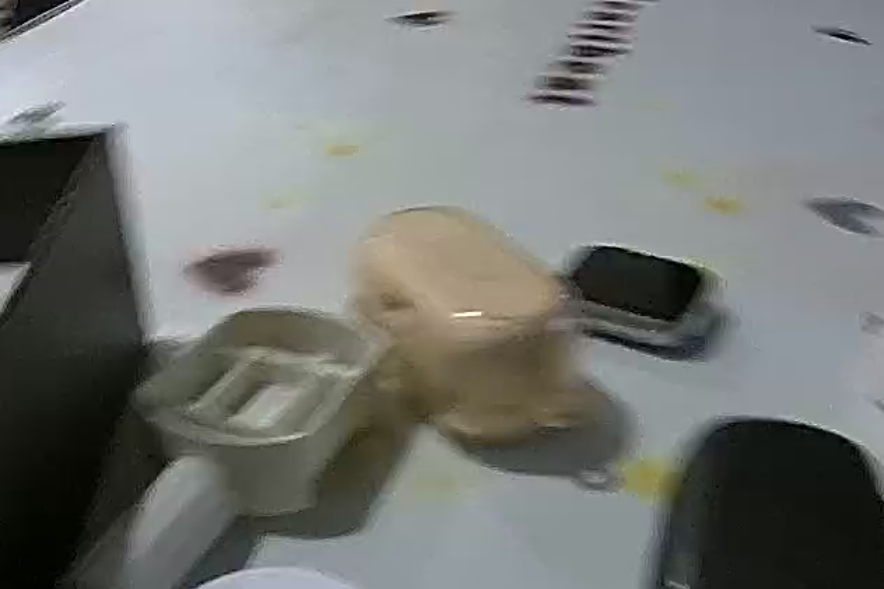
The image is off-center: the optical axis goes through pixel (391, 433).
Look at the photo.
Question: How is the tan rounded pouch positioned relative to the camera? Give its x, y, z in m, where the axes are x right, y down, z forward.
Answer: (0.019, -0.026, 0.245)

